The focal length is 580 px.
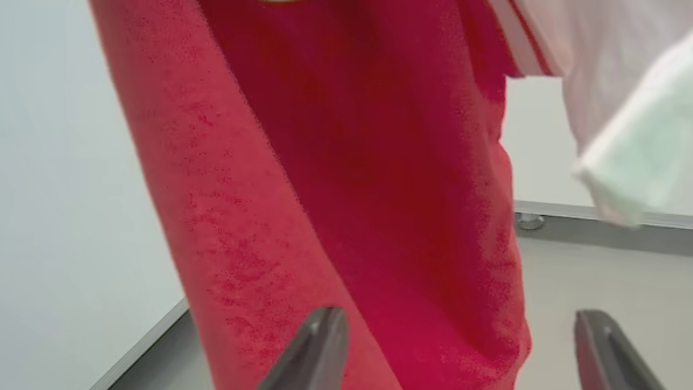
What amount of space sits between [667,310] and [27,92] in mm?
737

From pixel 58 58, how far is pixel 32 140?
0.292 feet

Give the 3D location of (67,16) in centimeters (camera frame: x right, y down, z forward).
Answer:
(-28.2, -17.8, 66.1)

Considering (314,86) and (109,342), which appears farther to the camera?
(109,342)

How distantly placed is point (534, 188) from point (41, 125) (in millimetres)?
569

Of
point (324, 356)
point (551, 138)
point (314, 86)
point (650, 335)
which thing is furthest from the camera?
point (551, 138)

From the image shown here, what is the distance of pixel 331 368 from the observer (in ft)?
0.305

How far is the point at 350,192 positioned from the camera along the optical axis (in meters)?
0.165

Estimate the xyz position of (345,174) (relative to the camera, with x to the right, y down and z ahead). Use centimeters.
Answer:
(0.0, -0.5, 16.3)

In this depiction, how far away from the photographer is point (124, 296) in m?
0.727

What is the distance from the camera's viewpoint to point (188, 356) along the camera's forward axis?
824 millimetres

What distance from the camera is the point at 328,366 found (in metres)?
0.091

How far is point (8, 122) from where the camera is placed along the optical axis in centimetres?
61.9

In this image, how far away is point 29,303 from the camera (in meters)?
0.639

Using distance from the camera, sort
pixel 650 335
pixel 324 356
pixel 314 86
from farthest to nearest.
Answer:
pixel 650 335 > pixel 314 86 > pixel 324 356

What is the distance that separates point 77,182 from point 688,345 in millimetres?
703

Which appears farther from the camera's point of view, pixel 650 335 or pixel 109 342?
pixel 109 342

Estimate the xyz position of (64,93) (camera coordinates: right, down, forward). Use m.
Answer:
(-0.289, -0.101, 0.662)

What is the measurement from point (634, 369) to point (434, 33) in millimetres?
89

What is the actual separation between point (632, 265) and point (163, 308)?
0.621m

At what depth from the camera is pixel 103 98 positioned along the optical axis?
2.279ft

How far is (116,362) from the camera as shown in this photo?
2.373 ft
